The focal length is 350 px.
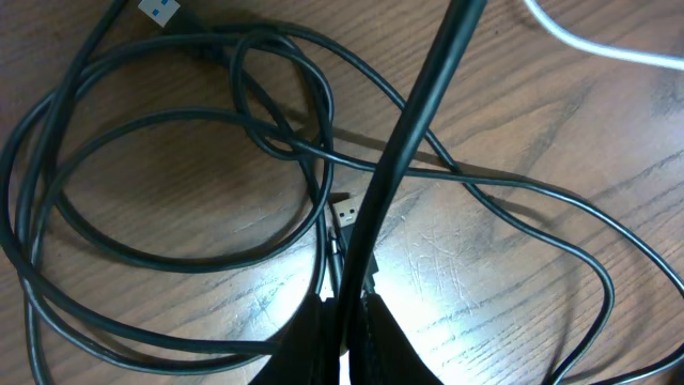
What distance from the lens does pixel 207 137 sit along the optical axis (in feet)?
0.54

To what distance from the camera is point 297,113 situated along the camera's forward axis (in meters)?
0.17

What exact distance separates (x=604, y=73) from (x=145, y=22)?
240 millimetres

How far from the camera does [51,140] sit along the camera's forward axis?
151mm

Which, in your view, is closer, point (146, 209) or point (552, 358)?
point (146, 209)

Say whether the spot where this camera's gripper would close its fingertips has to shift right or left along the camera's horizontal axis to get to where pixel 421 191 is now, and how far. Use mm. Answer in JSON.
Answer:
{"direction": "right", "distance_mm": 41}

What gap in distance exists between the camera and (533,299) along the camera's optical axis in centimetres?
20.2

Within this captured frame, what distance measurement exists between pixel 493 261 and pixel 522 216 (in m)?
0.03

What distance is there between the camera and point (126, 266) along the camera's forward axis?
163 mm

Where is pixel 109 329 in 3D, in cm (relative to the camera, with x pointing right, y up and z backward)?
(-10.9, -6.3, -15.9)

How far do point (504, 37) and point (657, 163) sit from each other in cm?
12.4

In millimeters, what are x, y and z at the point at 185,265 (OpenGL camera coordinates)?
(-76, -35, -165)

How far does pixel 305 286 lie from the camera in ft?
0.58

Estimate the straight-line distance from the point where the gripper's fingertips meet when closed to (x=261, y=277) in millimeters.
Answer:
89

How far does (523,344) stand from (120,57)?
0.26 meters

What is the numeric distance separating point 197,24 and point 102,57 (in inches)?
1.72

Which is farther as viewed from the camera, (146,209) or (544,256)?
(544,256)

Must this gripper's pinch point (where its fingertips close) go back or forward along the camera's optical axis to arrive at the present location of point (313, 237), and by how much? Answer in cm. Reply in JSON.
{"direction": "forward", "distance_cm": 8.1}

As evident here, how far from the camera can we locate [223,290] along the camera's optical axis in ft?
0.56

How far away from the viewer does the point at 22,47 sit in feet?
0.48

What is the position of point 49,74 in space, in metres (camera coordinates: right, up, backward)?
(-0.129, 0.052, -0.150)

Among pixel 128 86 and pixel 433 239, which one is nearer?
pixel 128 86

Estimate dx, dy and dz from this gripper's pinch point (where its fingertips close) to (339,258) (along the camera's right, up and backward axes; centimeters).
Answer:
(-0.2, 0.0, -8.3)

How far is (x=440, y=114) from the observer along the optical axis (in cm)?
18.1

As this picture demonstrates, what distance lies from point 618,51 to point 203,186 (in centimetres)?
23.5
